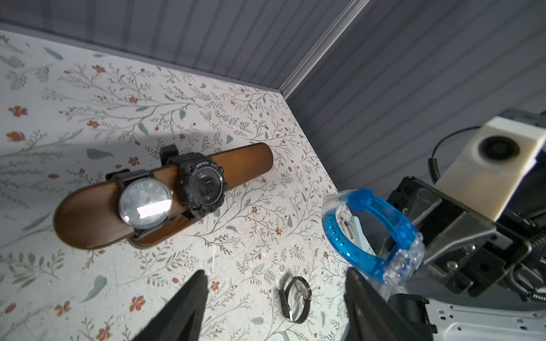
**Question:** If this photo were mirrored horizontally, would the slim dark watch seen at column 302, row 286 appear to the left or right of the chunky black watch seen at column 202, row 186?
A. right
B. left
**Answer:** B. left

**Question:** Using pixel coordinates with the origin at the top-left corner, does the chunky black watch seen at column 202, row 186 have a larger x value than the slim dark watch seen at column 302, row 286?
A. no
B. yes
**Answer:** A. no

**Question:** To push the dark brown wooden T-shaped stand seen at column 90, row 225 out of the shot without it ever being centred, should the camera turn left or right?
A. right
B. left
**Answer:** A. right

